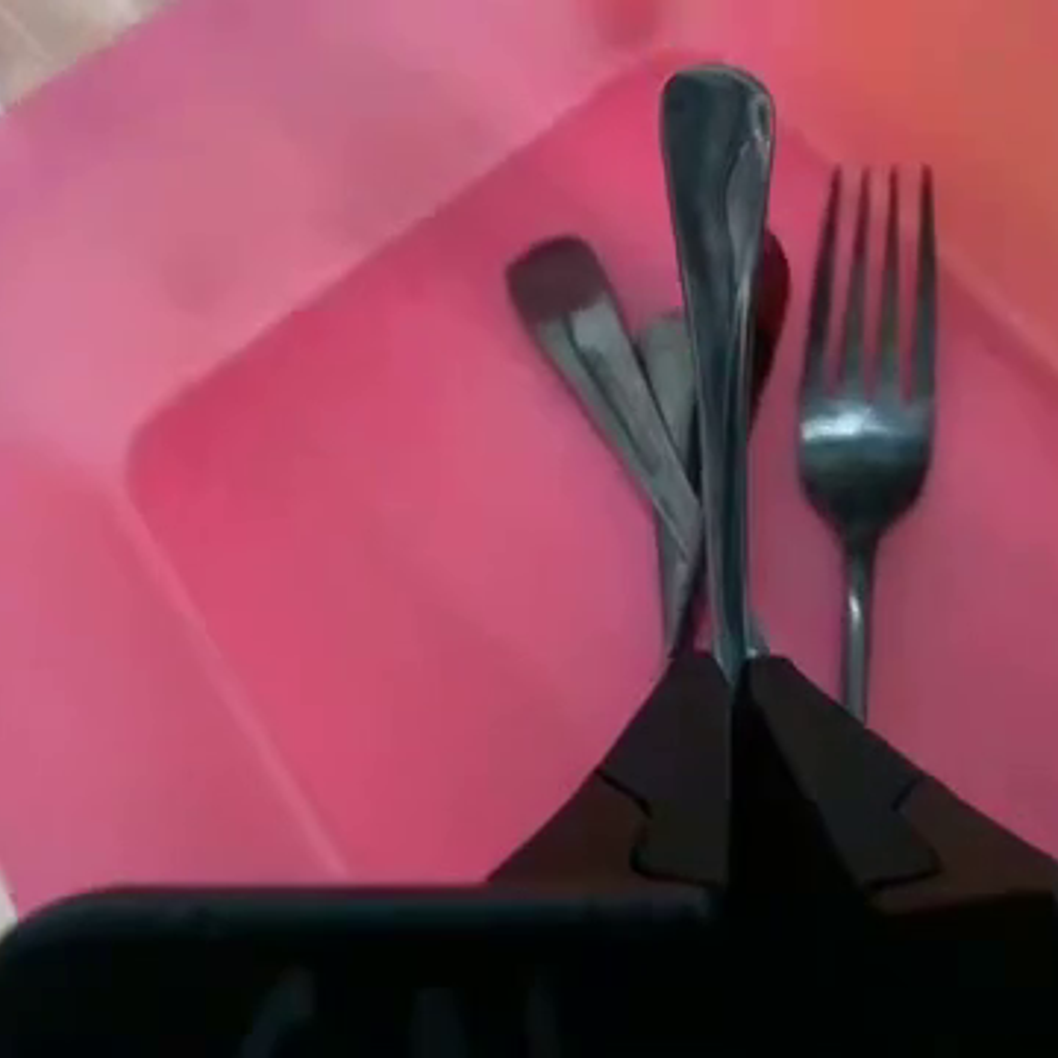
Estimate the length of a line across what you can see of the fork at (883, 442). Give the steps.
Actual span ≈ 2.3 cm
Edge pixels: (801, 438), (930, 445)
Apparent span = √((930 − 801)² + (445 − 438)²) = 129 px
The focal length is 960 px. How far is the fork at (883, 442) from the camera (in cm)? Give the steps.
Distance from the camera = focal length × actual span ÷ apparent span = 960 × 2.3 ÷ 129 = 17.1 cm
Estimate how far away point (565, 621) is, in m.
0.180
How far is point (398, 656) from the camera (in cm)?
18.4
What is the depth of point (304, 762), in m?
0.180
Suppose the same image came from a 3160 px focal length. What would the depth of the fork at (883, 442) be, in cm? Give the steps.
Distance from the camera = focal length × actual span ÷ apparent span = 3160 × 2.3 ÷ 129 = 56.3 cm
